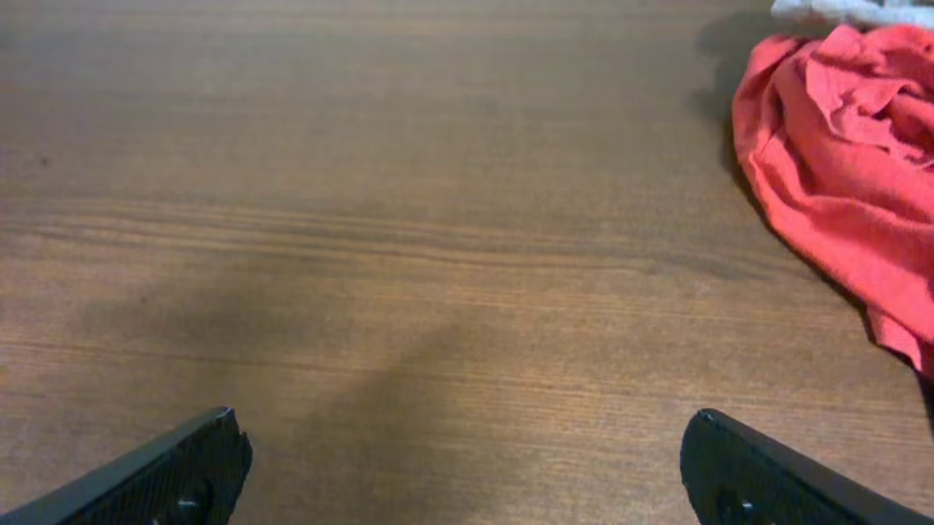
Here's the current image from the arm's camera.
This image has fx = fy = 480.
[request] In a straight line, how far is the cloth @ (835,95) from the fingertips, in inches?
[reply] 12.1
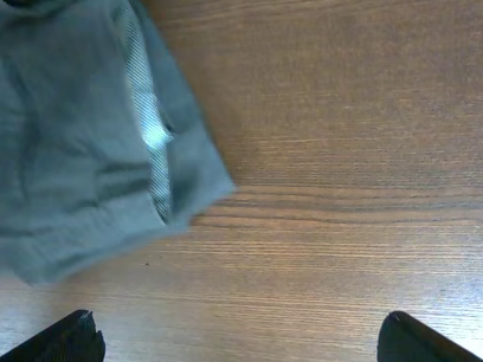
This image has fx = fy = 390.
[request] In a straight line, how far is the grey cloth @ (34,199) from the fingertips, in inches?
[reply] 13.2
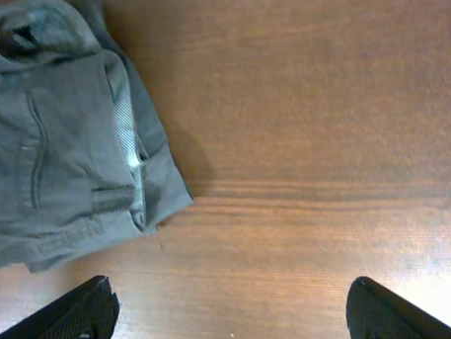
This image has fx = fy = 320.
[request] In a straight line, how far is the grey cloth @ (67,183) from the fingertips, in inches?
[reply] 12.0
